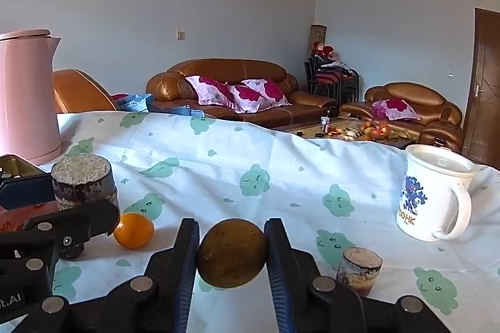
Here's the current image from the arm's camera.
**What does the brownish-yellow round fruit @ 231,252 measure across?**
Around 0.024 m, I'd say.

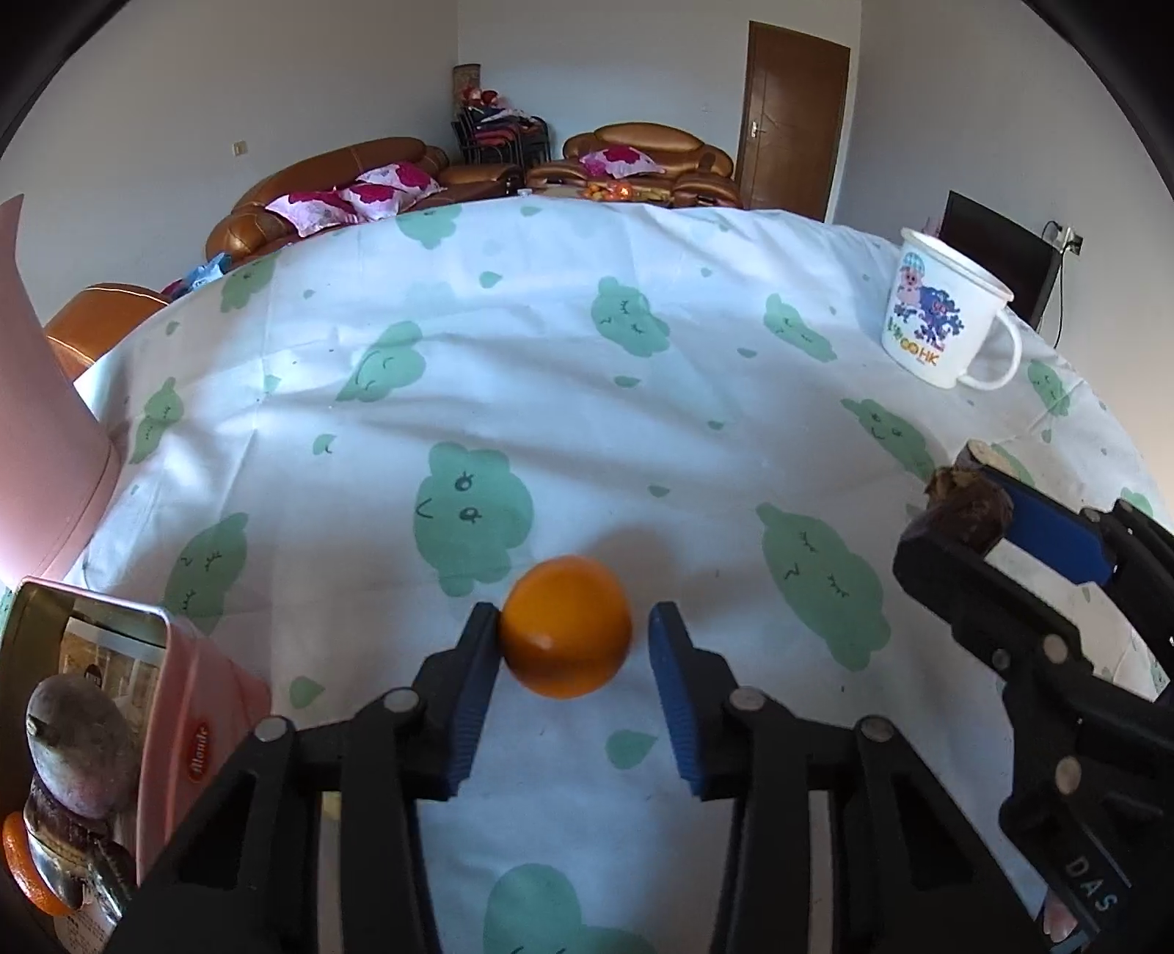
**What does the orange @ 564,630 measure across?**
Around 0.033 m, I'd say.

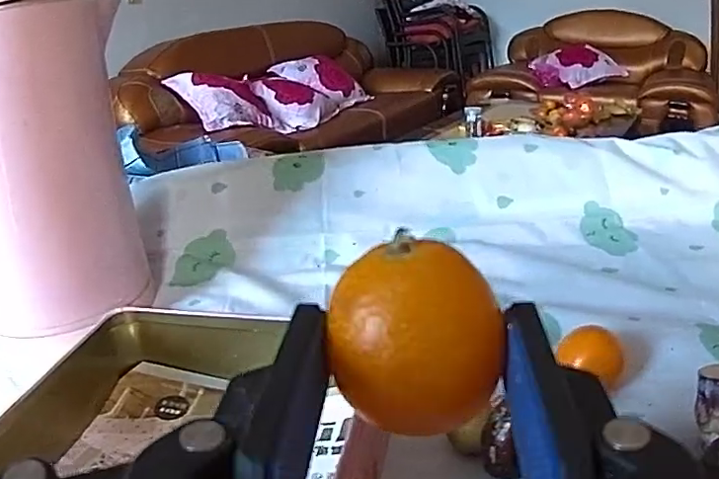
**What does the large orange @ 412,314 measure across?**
Around 0.034 m, I'd say.

